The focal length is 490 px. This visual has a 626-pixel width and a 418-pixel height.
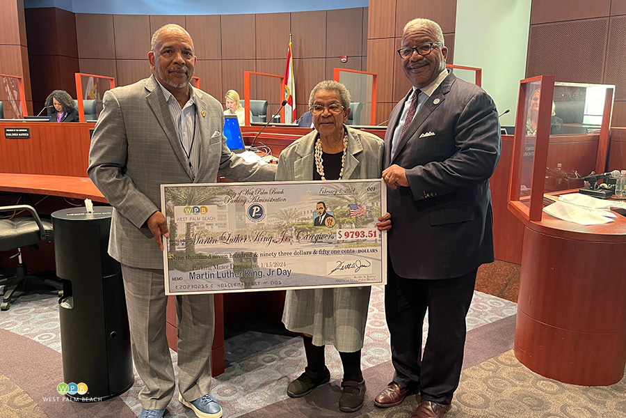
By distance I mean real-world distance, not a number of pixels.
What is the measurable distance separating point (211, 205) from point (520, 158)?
5.78ft

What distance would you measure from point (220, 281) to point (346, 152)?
0.69m

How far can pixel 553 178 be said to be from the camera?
3158 millimetres

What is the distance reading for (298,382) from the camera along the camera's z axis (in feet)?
7.41

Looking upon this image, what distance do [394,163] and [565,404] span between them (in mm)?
1356

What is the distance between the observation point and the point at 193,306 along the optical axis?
200 centimetres

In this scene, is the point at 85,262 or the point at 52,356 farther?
the point at 52,356

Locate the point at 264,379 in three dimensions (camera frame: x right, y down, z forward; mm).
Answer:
(-237, 832, 2408)

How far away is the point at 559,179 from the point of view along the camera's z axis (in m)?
3.26

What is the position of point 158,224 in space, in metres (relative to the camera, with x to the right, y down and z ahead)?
(-0.55, 0.06, 1.75)

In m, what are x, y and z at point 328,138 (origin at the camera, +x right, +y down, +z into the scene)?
(0.06, -0.28, 1.95)

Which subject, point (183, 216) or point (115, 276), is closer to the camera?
point (183, 216)

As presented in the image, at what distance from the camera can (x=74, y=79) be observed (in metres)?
10.3

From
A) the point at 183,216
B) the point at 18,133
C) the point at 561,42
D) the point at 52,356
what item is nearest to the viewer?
the point at 183,216

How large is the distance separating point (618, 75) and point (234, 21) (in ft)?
23.1

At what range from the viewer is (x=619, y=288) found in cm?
231

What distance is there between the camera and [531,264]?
250 cm

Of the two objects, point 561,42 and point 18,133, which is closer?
point 18,133

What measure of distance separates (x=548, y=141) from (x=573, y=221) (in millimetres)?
451

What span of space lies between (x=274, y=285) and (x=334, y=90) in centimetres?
77

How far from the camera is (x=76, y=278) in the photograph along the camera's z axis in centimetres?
217

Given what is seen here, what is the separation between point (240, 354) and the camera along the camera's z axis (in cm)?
268

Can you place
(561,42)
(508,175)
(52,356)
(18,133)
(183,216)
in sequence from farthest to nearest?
(561,42) > (18,133) > (508,175) > (52,356) > (183,216)
